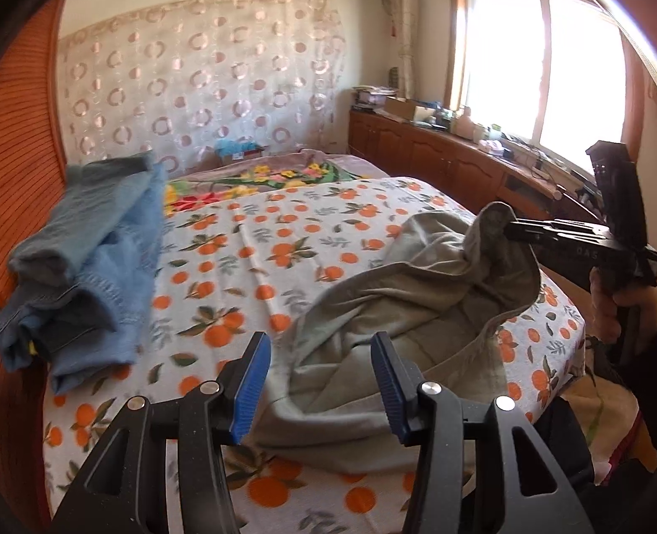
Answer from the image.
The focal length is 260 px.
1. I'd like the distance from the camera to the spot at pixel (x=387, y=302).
0.223 metres
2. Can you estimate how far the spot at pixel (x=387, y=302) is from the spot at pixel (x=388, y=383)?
0.143 metres
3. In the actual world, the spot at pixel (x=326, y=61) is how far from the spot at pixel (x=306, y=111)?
0.476 metres
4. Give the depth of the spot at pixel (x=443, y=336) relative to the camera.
0.207 metres
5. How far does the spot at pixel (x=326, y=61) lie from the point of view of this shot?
1.598 metres
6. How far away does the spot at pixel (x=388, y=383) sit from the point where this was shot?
0.084 metres
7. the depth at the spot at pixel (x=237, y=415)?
0.066 metres
